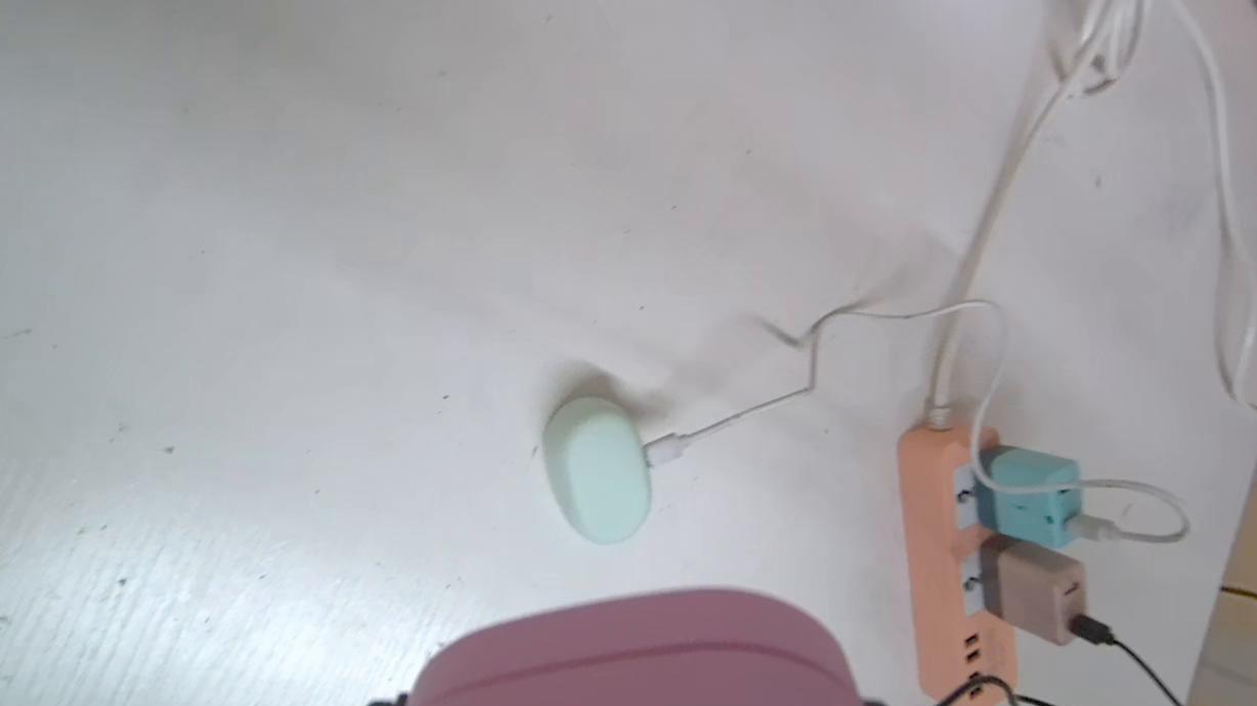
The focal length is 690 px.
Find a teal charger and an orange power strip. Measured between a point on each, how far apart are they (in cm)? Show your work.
Teal charger: at (1030, 516), depth: about 35.8 cm
Orange power strip: at (961, 635), depth: about 39.0 cm
Offset across the image: about 7.4 cm
Depth offset = 39.0 - 35.8 = 3.2 cm
Total distance = sqrt(offset across the image^2 + depth offset^2) = sqrt(7.4^2 + 3.2^2) = 8.1 cm
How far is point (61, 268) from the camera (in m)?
0.223
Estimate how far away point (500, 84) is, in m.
0.282
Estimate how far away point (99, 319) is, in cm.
22.8
